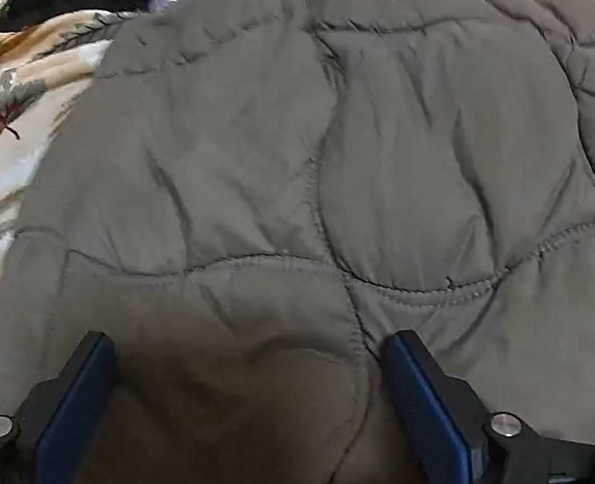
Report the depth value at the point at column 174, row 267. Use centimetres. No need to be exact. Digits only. 13
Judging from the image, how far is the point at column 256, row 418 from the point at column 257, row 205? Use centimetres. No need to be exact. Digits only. 6
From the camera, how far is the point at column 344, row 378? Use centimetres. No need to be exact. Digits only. 10
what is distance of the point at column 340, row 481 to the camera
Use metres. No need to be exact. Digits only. 0.09
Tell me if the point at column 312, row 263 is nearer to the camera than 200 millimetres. Yes.
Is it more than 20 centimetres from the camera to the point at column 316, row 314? No.
